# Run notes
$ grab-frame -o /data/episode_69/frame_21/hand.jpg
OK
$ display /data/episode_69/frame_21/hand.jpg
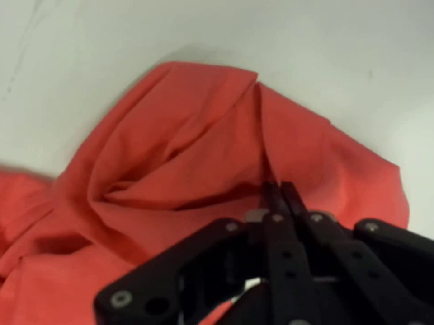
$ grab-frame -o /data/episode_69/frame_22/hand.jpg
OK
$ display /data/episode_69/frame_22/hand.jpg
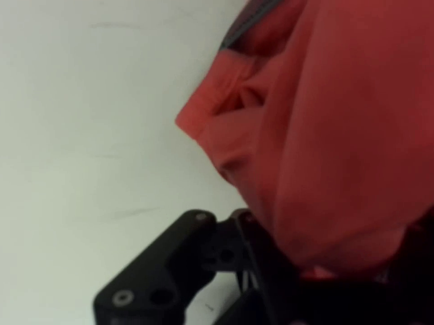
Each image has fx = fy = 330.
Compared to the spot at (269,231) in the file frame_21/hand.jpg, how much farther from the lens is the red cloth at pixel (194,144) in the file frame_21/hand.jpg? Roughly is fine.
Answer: 5 cm
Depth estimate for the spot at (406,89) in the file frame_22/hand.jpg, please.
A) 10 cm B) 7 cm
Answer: A) 10 cm
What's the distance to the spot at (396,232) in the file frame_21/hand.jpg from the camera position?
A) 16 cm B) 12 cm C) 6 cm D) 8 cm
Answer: B) 12 cm
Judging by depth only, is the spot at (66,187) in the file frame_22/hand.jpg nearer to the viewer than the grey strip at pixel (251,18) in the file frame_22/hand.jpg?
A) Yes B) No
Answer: B) No
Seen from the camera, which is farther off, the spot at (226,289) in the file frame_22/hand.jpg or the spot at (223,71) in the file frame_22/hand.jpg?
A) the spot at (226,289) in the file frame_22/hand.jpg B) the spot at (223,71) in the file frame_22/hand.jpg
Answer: A) the spot at (226,289) in the file frame_22/hand.jpg
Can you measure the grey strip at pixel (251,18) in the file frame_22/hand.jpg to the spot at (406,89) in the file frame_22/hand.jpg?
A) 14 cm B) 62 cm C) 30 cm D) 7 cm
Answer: D) 7 cm
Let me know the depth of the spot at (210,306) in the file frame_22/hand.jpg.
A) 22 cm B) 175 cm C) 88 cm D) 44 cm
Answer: A) 22 cm
